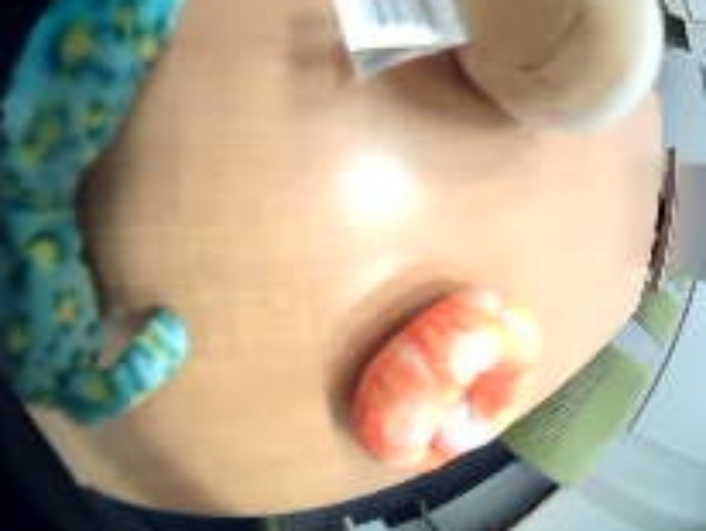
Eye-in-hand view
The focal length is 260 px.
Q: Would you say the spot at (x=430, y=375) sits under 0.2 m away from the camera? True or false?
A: True.
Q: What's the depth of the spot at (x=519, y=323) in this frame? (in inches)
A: 4.3 in.
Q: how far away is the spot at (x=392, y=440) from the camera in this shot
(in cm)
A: 10.0 cm.
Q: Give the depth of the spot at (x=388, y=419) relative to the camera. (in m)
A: 0.099 m.
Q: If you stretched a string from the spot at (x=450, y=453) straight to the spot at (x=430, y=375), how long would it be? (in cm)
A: 8.6 cm.
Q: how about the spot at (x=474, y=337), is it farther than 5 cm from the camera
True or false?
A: True.
